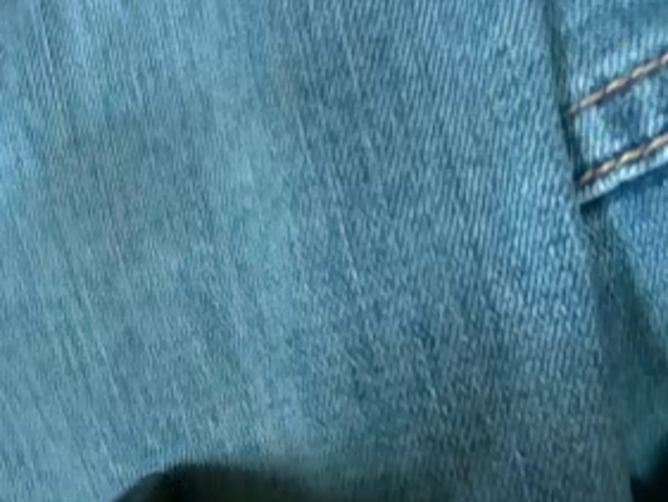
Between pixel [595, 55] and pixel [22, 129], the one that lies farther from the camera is pixel [22, 129].
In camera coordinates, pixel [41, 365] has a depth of 12 cm.
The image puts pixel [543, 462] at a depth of 9 cm.
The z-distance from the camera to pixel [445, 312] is 9 cm.
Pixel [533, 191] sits 9 cm from the camera.
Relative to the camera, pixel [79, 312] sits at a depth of 12 cm.
